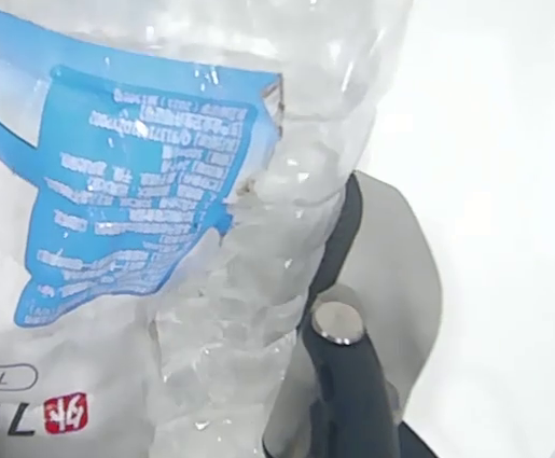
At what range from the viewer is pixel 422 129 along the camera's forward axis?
4.94 inches

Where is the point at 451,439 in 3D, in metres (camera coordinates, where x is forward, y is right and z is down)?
(0.173, 0.051, 0.063)

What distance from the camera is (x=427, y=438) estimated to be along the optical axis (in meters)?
0.172

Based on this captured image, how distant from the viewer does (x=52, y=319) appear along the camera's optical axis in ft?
0.233

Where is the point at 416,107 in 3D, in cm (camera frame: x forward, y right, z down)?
(12.3, 3.1, -2.7)

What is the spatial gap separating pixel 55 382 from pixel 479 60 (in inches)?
4.20

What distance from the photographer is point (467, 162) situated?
131mm

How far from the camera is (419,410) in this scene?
0.166 m

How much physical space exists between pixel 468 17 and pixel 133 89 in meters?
0.087

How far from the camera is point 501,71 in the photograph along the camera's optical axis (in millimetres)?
121

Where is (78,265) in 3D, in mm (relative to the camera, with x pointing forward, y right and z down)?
(66, -26, 5)

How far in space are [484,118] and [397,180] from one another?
0.024 metres

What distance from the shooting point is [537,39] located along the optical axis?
119 mm

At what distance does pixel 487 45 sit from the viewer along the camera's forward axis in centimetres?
11.8

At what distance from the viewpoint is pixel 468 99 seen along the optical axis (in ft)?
0.405
